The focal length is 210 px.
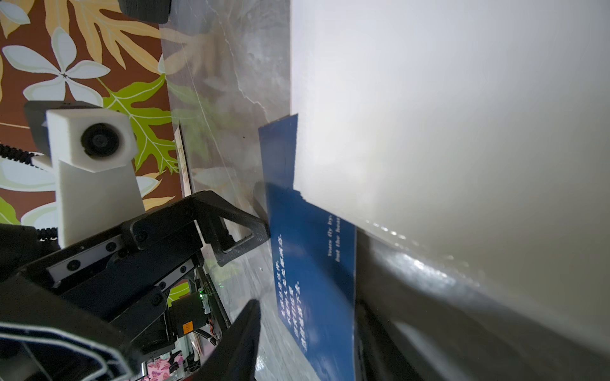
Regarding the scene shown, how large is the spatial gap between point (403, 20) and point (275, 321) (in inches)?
8.08

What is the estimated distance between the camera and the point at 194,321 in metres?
0.398

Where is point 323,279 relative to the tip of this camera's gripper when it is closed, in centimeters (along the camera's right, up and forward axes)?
(1.0, 0.4, 2.3)

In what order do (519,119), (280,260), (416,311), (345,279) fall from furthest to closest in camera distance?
(280,260) > (345,279) > (416,311) > (519,119)

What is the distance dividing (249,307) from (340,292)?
0.047 metres

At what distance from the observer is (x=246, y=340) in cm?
7.4

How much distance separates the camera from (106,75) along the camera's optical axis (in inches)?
19.13

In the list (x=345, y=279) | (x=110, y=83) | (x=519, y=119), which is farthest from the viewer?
(x=110, y=83)

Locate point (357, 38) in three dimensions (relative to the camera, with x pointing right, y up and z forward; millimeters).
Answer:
(17, 44, 66)

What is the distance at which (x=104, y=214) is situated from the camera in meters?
0.151

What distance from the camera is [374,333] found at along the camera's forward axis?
7.2 centimetres

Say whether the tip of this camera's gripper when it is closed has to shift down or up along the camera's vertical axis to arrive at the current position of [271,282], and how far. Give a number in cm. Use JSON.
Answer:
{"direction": "down", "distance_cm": 2.3}

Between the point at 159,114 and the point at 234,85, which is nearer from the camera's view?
the point at 234,85

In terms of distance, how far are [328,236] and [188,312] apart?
42.1 cm

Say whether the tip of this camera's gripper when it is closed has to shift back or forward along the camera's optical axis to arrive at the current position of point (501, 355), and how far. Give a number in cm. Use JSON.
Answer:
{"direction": "back", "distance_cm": 3.6}

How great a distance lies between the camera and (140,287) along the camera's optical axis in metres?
0.158

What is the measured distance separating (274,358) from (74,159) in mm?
213

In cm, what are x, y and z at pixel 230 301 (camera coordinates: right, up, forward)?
(-10.8, -15.4, 31.6)

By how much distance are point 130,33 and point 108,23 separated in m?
0.038

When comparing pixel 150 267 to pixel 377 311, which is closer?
pixel 377 311

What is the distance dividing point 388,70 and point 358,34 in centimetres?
1.5

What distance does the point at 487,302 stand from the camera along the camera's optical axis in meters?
0.060

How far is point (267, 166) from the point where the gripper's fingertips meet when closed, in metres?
0.090

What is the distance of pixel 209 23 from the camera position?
0.678ft

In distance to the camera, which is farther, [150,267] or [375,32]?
[150,267]

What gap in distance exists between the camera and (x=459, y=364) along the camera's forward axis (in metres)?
0.068

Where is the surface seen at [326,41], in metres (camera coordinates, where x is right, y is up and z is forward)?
(0.008, 0.050, 0.077)
